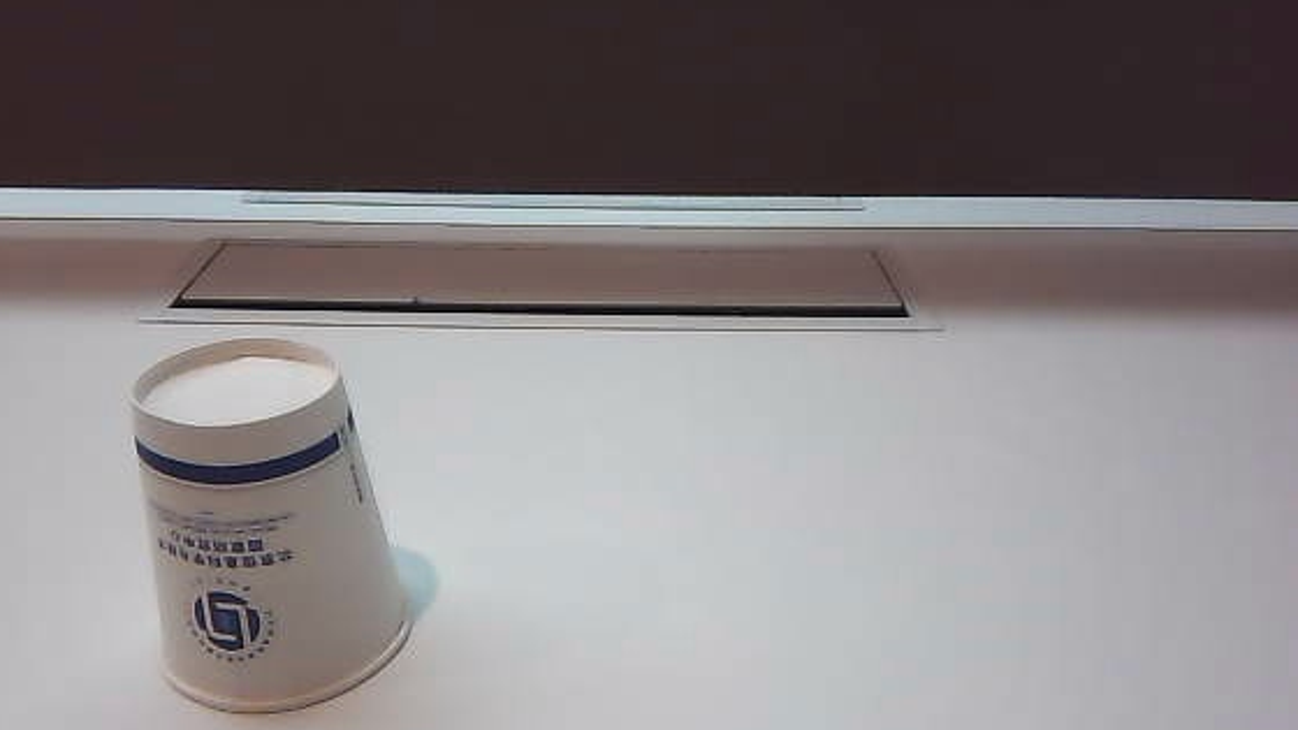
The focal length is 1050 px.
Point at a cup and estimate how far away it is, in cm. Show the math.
Position in the image: (283, 608)
Edges: (236, 339), (297, 705)
Size in pixels = sqrt((297 - 236)**2 + (705 - 339)**2) = 371 px
True size ~ 10.7 cm
Distance = focal length * true size / size in pixels = 1050 * 10.7 / 371 = 30.3 cm
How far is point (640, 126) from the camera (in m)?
0.603
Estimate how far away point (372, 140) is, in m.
0.609
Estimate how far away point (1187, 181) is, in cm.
62.1
